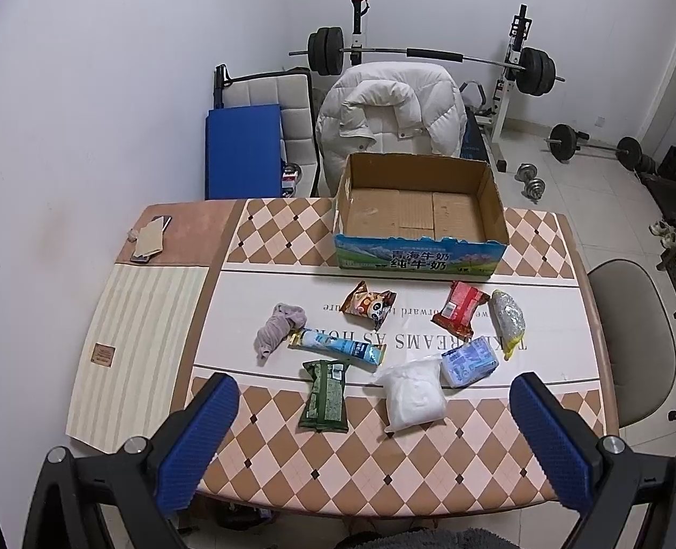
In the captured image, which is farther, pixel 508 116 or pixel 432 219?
pixel 508 116

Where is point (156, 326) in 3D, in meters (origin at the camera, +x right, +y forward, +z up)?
(-0.411, 0.650, -0.112)

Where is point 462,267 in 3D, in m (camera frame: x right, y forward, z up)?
(0.250, 0.630, 0.014)

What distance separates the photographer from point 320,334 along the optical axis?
0.602 m

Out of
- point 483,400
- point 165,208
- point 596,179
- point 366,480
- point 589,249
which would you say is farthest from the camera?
point 596,179

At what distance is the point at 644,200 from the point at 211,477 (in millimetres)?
3102

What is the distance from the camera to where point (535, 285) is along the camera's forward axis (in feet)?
2.056

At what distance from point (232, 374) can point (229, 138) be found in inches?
37.20

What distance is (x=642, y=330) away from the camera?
45.5 centimetres

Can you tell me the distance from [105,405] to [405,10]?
2.429 m

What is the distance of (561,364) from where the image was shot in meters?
0.524

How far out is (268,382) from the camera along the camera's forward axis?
22.42 inches

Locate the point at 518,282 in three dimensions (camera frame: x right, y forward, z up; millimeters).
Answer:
(391, 636, -16)

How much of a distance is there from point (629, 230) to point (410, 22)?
6.724 ft

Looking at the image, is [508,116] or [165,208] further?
[508,116]

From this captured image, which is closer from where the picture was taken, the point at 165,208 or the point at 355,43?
the point at 165,208

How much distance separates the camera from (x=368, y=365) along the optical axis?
0.570m

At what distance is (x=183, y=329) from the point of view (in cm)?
64.1

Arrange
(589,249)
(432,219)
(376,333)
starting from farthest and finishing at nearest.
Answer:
(589,249) > (432,219) > (376,333)

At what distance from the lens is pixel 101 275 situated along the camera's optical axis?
2.326ft

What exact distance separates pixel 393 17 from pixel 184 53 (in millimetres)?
1488

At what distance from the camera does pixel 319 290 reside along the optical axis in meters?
0.668

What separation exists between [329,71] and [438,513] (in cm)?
204.2
